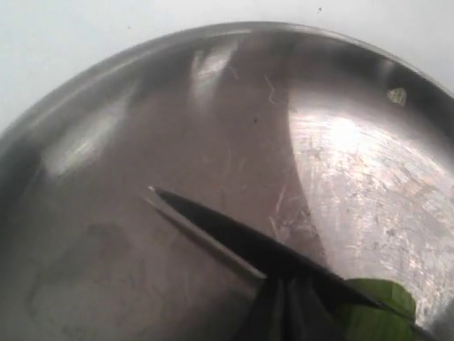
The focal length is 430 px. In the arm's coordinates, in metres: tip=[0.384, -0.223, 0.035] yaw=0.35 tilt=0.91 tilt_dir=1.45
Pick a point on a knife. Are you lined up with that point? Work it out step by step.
Knife: pixel (220, 233)
Going straight down, the gripper lands at: (255, 318)
Error right in the picture ≈ -0.015 m
Error up in the picture ≈ 0.024 m
Picture right, in the arm's axes = (cos(yaw), sin(yaw)) = (cos(0.35), sin(0.35)) = (0.939, 0.343)
Picture up, in the arm's axes = (-sin(yaw), cos(yaw)) = (-0.343, 0.939)
Move = error right × picture right + error up × picture up = -0.015 × (0.939, 0.343) + 0.024 × (-0.343, 0.939) = (-0.022, 0.017) m
Goal = tip + move = (0.384, -0.223) + (-0.022, 0.017) = (0.362, -0.206) m
Distance to move = √((-0.022)² + 0.017²) = 0.028 m
Lined up (within 0.02 m)? 0.028 ≥ 0.02, so no
